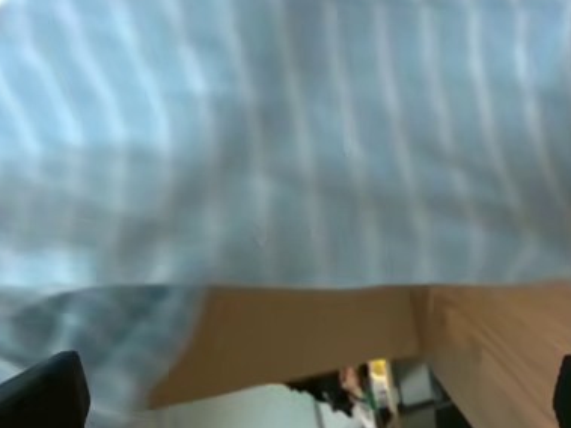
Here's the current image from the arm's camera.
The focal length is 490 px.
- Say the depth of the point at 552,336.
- Roughly 45.2 cm.
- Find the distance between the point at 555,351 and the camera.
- Roughly 45.5 cm.
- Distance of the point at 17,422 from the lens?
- Roughly 7.8 cm.
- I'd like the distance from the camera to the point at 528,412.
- Roughly 54.4 cm.
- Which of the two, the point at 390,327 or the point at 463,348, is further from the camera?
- The point at 390,327.
